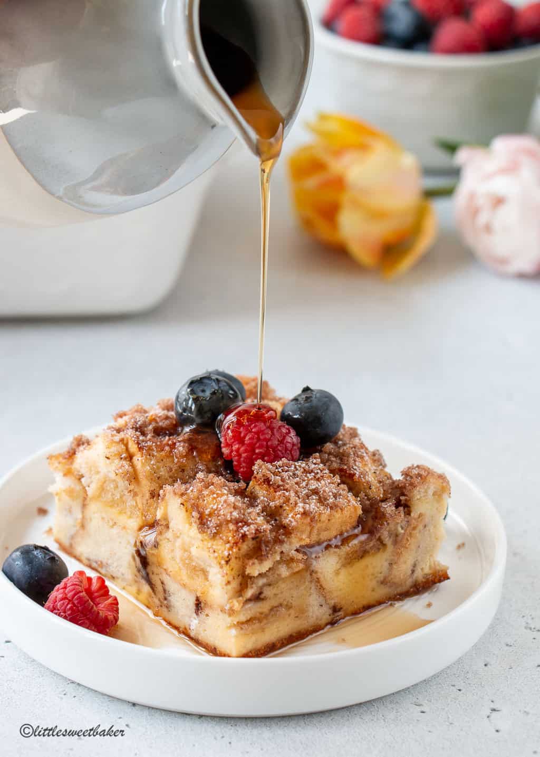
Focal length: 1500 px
<question>Which lies at the greater depth: pixel <532, 395> or pixel <201, 82>?</question>
<answer>Pixel <532, 395></answer>
<question>I'd like to know which is nearer the camera: the blueberry at <205, 399> or the orange flower at <362, 195>.</question>
<answer>The blueberry</answer>
<question>How far does the syrup-soaked bread lie from the point of view of this shot? (Unit: m)</question>
<answer>Around 0.351m</answer>
<question>What is the depth value of the raspberry at <256, 438>? (Unit: m)</question>
<answer>Around 0.368m</answer>
<question>depth of pixel <300, 521>
(Unit: m)</question>
<answer>Around 0.355m</answer>
<question>Quick one: depth of pixel <307, 636>? (Unit: m)</question>
<answer>Around 0.369m</answer>
<question>Distance from the raspberry at <256, 438> to the orange flower at <362, 195>? (Unit: m)</question>
<answer>Around 0.253m</answer>
